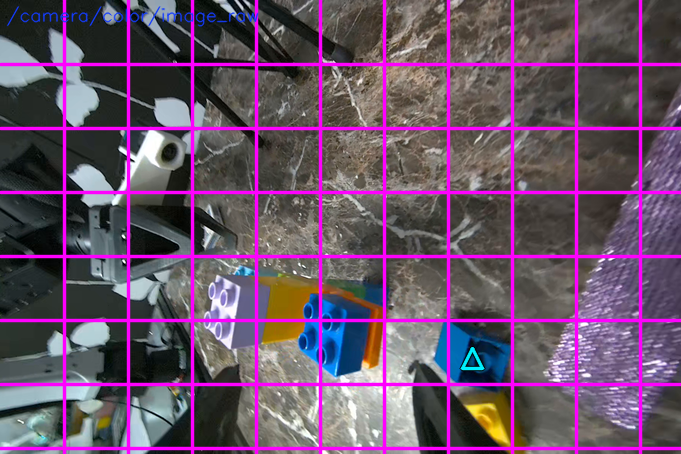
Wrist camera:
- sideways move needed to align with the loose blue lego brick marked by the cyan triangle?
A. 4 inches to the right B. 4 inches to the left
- A.
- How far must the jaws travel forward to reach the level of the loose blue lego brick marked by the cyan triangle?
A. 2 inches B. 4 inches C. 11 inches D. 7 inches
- A.
